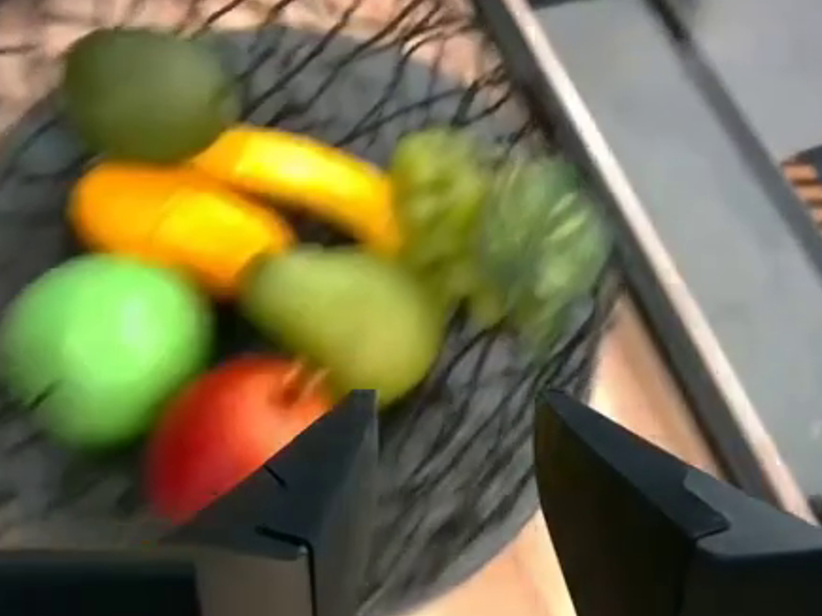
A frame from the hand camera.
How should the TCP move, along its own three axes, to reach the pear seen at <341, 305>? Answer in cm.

Go 3.9 cm to the left, 2.8 cm down and 14.0 cm forward.

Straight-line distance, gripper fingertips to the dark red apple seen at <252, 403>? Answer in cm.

Looks like 14.6 cm.

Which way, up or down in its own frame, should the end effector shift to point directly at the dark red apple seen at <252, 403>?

Move the gripper down.

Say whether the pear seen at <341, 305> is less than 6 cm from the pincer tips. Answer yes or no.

No.

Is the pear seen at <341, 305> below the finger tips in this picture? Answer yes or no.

No.

